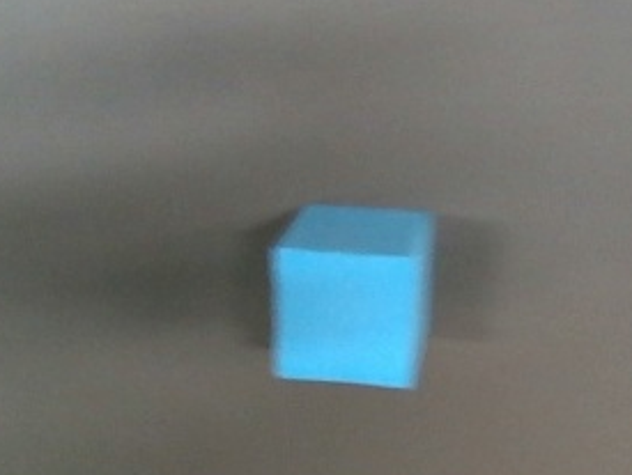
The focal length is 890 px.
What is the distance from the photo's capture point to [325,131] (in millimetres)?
411

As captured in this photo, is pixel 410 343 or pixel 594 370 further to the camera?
pixel 594 370

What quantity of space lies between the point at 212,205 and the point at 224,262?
2.9 cm

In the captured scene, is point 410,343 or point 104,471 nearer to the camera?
point 410,343

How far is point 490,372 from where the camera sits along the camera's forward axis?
0.437 meters

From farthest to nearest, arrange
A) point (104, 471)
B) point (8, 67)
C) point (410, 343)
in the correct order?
point (104, 471), point (8, 67), point (410, 343)

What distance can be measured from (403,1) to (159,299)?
0.192m

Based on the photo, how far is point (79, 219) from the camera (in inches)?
17.81

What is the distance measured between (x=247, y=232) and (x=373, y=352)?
99 mm

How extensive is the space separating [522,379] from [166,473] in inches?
7.86

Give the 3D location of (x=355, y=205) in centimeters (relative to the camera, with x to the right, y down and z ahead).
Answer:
(1.9, -1.5, 42.0)

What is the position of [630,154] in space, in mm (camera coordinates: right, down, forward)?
(141, -37, 383)

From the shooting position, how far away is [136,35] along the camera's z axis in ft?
1.358

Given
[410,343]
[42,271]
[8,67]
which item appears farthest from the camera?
[42,271]

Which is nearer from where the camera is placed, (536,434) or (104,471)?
(536,434)

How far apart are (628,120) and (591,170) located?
0.093ft

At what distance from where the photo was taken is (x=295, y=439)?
1.556 ft

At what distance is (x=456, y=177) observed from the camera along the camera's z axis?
40.5 cm

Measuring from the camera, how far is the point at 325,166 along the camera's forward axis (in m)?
0.417

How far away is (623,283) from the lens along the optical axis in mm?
405

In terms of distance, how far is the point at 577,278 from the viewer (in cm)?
40.9

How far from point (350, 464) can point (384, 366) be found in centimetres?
12.0

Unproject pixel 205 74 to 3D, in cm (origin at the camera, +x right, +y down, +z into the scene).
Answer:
(-4.9, -7.4, 41.4)
